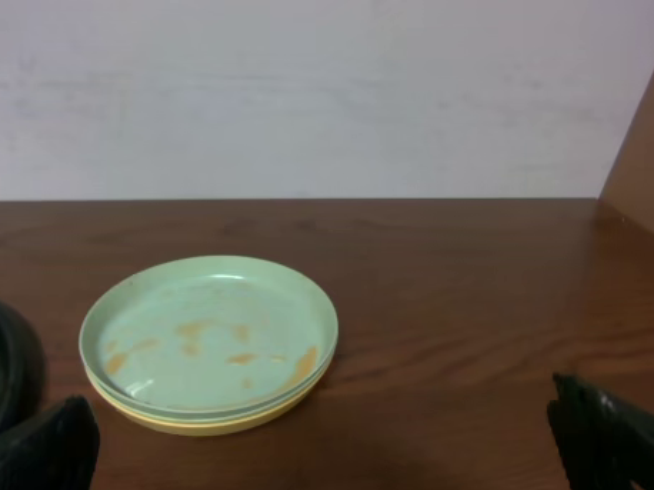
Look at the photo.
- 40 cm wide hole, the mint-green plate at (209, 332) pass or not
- Yes
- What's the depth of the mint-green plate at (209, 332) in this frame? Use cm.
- 35.7 cm
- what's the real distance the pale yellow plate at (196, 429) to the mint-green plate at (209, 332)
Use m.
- 0.091 m
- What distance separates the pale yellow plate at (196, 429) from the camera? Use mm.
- 279 mm
